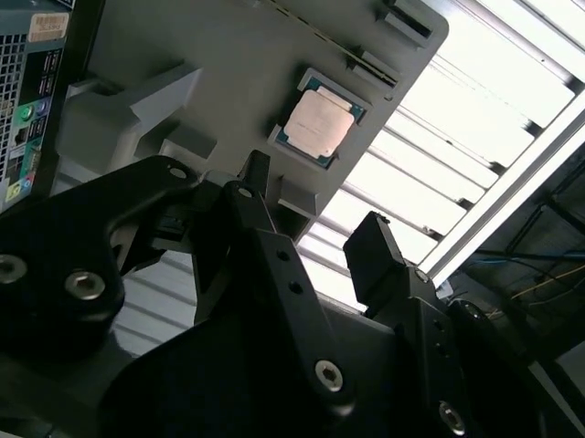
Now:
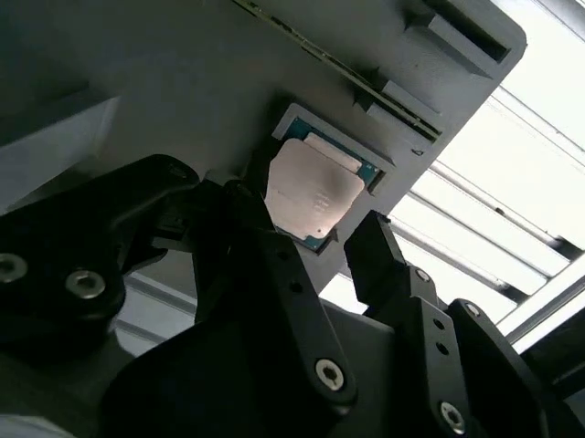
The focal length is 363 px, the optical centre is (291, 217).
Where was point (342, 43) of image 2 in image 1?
[338, 30]
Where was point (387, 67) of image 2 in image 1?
[365, 45]
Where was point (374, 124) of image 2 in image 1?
[359, 79]
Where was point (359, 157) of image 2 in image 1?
[350, 101]
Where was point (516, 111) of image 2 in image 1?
[451, 71]
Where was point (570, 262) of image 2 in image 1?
[499, 177]
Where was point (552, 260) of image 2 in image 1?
[487, 176]
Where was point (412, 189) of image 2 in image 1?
[386, 125]
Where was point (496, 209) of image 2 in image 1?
[447, 141]
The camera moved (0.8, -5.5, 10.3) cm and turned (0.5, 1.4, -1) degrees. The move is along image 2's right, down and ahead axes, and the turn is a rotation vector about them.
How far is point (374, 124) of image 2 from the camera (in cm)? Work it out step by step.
Same point in image 1: (359, 79)
Lens distortion: small
With the camera's turn undone = (359, 79) rotated by (-0.5, -1.4, 1) degrees = (352, 84)
Disparity in y = 84 - 124 = -40 px
Pixels from centre = 84 - 217 = -133 px
Depth = (focal length * move down - pixels from centre * move ahead) / disparity = (363 * (-5.5) - (-133) * 10.3) / (-40) = (-1996.5 - (-1369.9)) / (-40) = -626.6 / (-40) = 15.7 cm
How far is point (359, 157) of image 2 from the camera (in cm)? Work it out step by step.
Same point in image 1: (350, 101)
Lens distortion: small
With the camera's turn undone = (350, 101) rotated by (-0.5, -1.4, 1) degrees = (343, 106)
Disparity in y = 106 - 157 = -51 px
Pixels from centre = 106 - 217 = -111 px
Depth = (focal length * move down - pixels from centre * move ahead) / disparity = (363 * (-5.5) - (-111) * 10.3) / (-51) = (-1996.5 - (-1143.3)) / (-51) = -853.2 / (-51) = 16.7 cm
